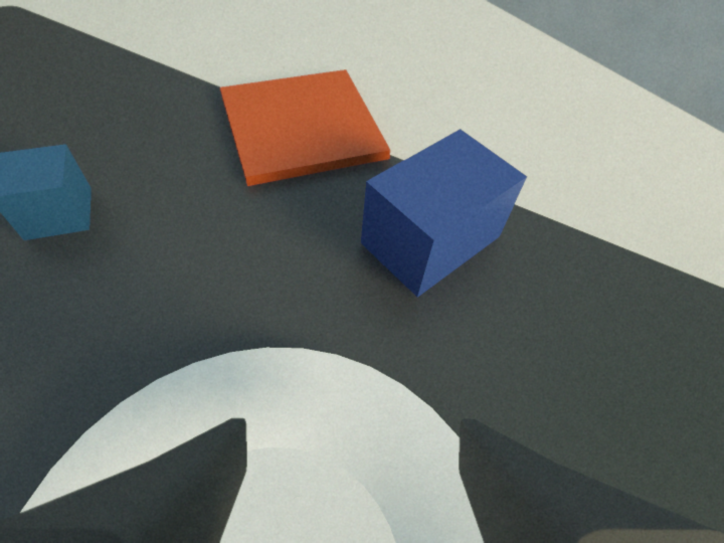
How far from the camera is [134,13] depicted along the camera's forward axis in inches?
13.35

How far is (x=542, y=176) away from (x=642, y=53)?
11.80 inches

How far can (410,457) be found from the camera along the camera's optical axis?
0.532 ft

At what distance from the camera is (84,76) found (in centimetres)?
29.3

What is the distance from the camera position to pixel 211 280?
0.212 meters

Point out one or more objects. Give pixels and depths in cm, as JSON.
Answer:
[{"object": "tile", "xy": [302, 126], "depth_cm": 26.8}, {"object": "block", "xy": [438, 209], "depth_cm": 19.0}]

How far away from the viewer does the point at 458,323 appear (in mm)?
207

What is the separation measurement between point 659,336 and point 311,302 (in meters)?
0.155

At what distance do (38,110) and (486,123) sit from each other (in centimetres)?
26.3

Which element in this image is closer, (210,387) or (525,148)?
(210,387)

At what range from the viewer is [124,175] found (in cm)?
24.6

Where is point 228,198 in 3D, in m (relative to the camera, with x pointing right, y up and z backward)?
(-0.068, 0.037, -0.241)

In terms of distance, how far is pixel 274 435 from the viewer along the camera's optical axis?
169 mm

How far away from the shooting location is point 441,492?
6.13 inches

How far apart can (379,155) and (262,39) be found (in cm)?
14.3

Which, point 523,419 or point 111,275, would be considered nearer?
point 523,419

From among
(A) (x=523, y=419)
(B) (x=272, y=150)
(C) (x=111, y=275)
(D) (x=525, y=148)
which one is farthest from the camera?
(D) (x=525, y=148)

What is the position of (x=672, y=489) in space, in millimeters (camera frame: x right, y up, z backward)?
(113, -79, -172)
